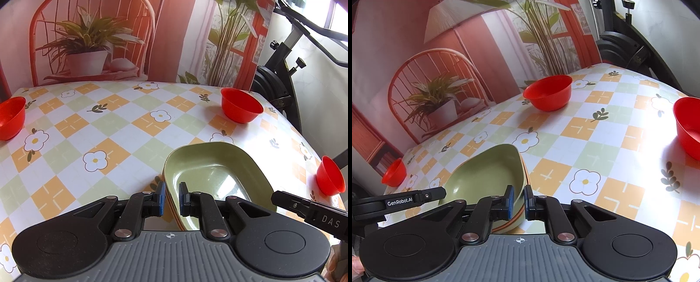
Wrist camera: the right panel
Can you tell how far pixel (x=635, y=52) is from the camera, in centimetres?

42.5

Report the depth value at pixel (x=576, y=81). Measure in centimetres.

41.1

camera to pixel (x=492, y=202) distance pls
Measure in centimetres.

9.5

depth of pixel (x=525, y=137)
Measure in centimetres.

32.6

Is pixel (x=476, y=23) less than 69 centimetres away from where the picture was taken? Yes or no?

yes

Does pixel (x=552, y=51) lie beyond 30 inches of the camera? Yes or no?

no

